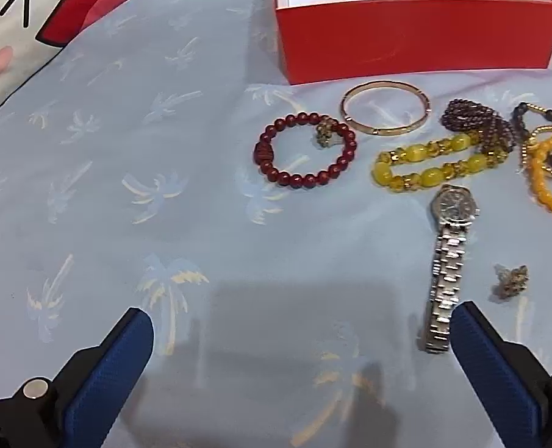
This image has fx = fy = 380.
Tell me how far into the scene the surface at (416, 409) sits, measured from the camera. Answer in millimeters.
140 millimeters, roughly.

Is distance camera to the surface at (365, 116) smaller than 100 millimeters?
No.

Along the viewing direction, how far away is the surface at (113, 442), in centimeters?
Approximately 15.2 centimeters.

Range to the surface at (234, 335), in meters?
About 0.175 meters from the camera.

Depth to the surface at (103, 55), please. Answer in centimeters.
The depth is 37.1 centimeters.

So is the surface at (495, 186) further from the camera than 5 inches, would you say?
Yes.

